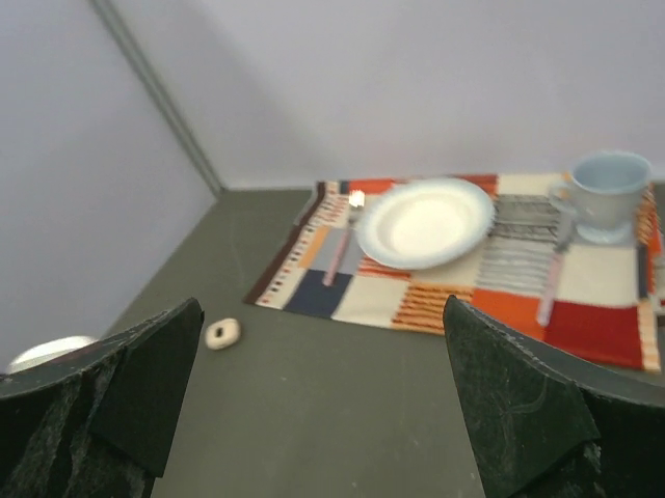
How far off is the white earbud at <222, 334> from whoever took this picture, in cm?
About 62.1 centimeters.
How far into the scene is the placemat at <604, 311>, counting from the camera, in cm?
The depth is 46.7 centimeters.
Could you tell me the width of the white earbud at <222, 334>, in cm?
The white earbud at <222, 334>: about 5.4 centimeters.
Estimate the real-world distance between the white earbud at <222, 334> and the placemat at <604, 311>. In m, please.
roughly 0.510 meters
